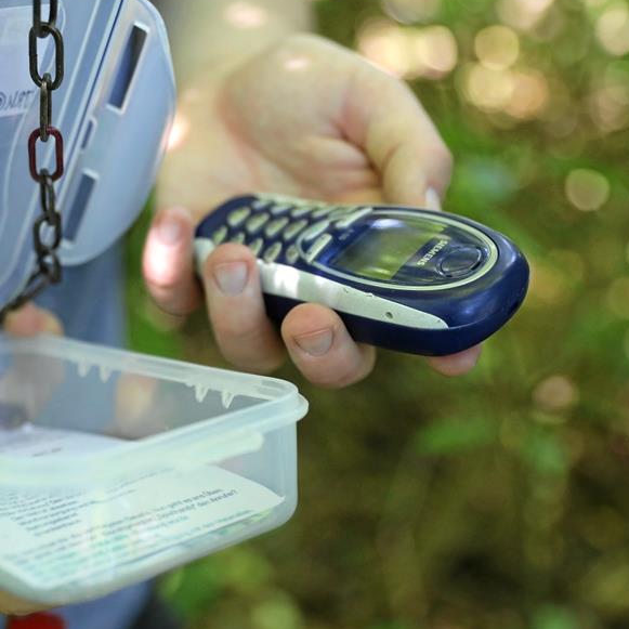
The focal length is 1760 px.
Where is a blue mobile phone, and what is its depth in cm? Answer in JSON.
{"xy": [378, 269], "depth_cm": 57.5}
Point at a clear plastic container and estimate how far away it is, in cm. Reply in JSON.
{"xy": [56, 456], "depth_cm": 52.8}
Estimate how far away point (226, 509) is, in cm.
53.0
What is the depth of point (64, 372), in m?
0.627
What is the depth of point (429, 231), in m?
0.588
